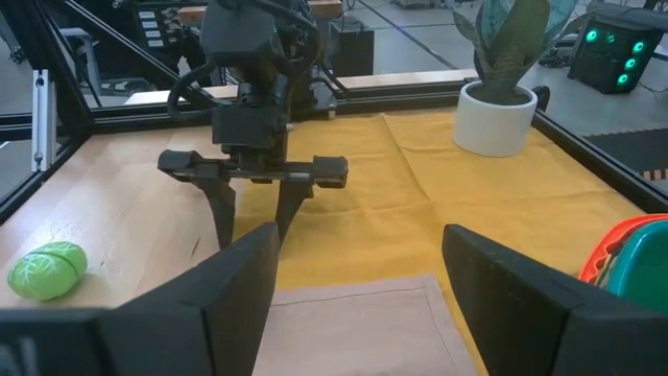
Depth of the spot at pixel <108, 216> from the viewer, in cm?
Somewhere near 38.6 cm.
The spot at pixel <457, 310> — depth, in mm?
The camera is 273 mm from the spot at pixel <457, 310>.
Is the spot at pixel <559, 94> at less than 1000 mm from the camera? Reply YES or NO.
NO
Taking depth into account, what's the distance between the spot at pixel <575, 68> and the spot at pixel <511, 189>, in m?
~3.436 m
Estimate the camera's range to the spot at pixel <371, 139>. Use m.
0.511 m.
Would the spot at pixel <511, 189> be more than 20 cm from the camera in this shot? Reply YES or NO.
YES
